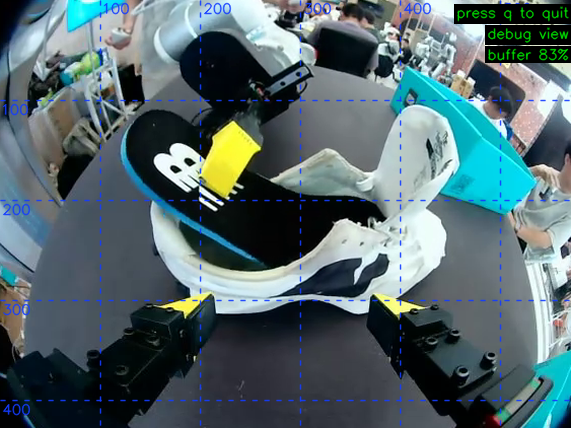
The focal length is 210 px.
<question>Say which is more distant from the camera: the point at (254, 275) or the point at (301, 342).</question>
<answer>point at (301, 342)</answer>
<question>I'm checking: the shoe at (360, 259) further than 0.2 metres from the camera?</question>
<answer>no</answer>
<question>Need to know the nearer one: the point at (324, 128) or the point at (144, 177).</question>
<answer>point at (144, 177)</answer>
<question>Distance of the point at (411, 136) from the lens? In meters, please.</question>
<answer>0.114</answer>
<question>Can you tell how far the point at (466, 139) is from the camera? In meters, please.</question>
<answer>0.242</answer>
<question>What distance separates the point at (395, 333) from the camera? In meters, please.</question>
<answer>0.074</answer>
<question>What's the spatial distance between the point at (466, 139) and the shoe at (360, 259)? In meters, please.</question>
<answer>0.308</answer>
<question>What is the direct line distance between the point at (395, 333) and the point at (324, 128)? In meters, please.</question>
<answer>0.369</answer>
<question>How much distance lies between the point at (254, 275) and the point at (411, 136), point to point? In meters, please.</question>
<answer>0.132</answer>
